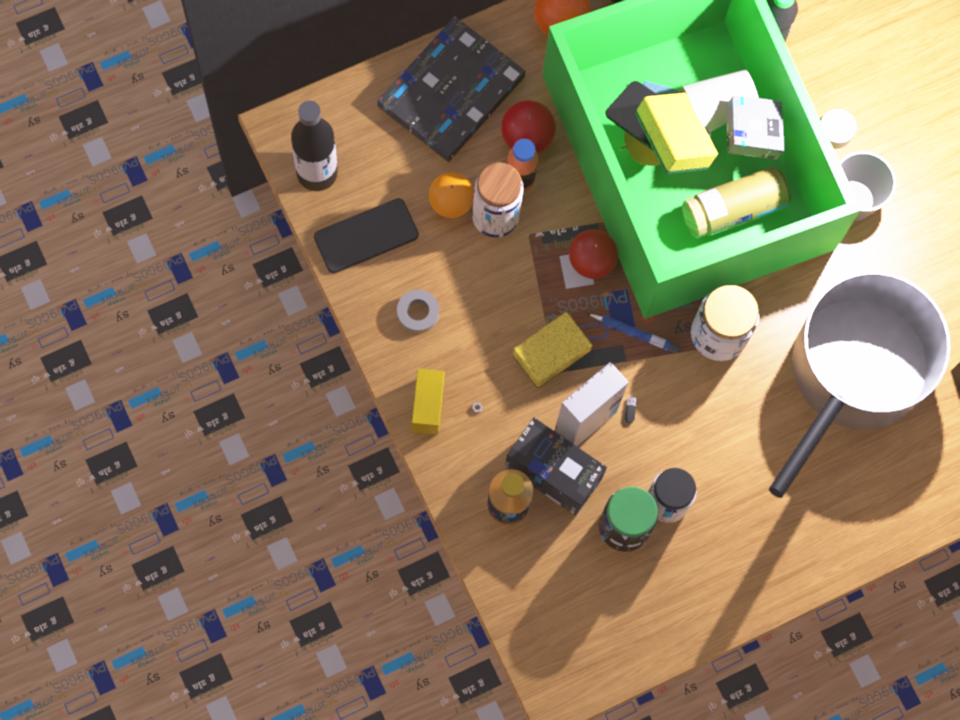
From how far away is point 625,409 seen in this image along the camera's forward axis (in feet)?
9.490

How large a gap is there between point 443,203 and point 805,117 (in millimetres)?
521

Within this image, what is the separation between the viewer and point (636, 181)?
298.6 centimetres

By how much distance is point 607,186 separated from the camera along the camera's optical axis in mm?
2865

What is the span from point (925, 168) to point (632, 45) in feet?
1.528

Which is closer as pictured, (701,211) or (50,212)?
(701,211)

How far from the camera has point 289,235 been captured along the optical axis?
3.679 meters

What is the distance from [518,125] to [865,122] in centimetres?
52.2

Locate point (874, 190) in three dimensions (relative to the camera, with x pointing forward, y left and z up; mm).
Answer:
(2980, -572, 246)

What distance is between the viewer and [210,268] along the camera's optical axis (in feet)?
12.001

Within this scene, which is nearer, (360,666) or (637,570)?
(637,570)

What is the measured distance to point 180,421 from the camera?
11.750ft

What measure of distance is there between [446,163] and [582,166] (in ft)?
0.648

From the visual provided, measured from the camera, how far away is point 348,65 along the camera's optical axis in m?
3.389

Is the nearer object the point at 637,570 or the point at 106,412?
the point at 637,570

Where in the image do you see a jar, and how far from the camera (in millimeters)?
[628, 519], 2741 millimeters

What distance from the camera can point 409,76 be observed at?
9.828 ft

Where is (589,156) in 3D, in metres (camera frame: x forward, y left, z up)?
(2.910, -0.155, 0.288)
